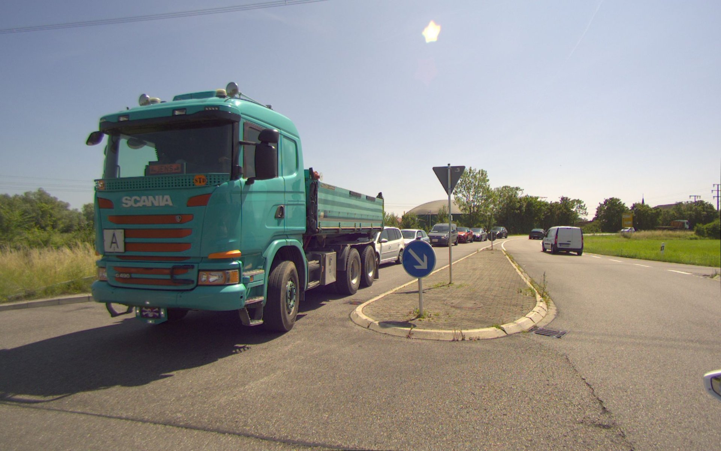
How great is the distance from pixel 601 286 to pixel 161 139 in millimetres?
10535

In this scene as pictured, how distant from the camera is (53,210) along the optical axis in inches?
731

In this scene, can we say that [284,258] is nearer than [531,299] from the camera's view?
Yes

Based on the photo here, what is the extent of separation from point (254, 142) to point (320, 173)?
217cm

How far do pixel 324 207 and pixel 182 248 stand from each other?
2992 millimetres

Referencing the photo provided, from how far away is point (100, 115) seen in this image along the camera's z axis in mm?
4929

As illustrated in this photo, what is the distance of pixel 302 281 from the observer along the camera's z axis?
6364mm

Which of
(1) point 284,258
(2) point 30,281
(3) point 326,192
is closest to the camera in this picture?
(1) point 284,258

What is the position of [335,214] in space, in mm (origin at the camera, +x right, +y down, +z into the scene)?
(-570, -272, 7734)

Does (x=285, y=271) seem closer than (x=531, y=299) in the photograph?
Yes

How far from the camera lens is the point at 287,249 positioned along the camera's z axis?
6.37 m

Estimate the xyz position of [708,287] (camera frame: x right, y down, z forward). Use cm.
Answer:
(898, 148, 961)

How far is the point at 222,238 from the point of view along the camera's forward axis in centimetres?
454

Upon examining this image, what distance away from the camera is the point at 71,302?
777 cm

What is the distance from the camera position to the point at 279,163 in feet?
18.7

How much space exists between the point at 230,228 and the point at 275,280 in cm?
110

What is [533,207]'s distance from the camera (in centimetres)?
7608

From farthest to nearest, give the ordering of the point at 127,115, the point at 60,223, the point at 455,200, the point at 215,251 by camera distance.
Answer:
the point at 455,200, the point at 60,223, the point at 127,115, the point at 215,251

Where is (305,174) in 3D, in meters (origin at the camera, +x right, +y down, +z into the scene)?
(-1.04, -0.92, 6.69)

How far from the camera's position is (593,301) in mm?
7729

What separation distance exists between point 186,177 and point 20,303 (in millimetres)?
6112

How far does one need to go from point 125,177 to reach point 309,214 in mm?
2860

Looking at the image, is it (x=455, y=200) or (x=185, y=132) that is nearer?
(x=185, y=132)
